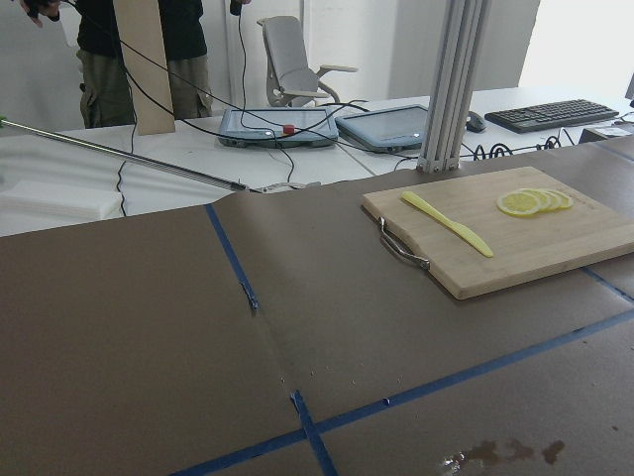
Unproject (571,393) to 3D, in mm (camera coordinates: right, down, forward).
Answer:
(226, 136, 410)

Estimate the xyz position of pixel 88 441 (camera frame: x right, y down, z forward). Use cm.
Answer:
(-17.7, 15.6, 35.6)

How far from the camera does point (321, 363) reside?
1.407 ft

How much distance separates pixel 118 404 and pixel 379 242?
358 mm

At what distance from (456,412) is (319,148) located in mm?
843

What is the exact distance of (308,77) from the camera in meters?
2.258

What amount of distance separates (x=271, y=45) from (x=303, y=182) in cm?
128.7

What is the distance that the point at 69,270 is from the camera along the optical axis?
1.748 feet

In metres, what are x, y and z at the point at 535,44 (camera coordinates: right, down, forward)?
(1.095, -0.986, 2.307)

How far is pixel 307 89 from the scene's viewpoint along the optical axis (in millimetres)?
2197

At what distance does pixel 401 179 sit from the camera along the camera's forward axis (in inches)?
29.57

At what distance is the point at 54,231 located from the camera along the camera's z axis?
59.8cm

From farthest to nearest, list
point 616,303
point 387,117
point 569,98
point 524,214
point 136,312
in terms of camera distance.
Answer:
point 569,98, point 387,117, point 524,214, point 616,303, point 136,312

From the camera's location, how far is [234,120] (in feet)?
3.915

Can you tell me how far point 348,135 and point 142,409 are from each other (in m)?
0.932

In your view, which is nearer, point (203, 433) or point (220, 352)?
point (203, 433)

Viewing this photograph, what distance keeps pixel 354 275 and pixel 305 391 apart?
17.6 cm

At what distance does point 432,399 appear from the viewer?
1.312ft

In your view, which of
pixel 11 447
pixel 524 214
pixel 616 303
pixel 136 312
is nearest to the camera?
pixel 11 447

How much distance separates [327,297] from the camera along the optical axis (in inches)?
20.06

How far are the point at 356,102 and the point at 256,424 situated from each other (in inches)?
47.15

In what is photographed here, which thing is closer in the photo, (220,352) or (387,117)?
(220,352)

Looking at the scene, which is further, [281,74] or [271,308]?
[281,74]
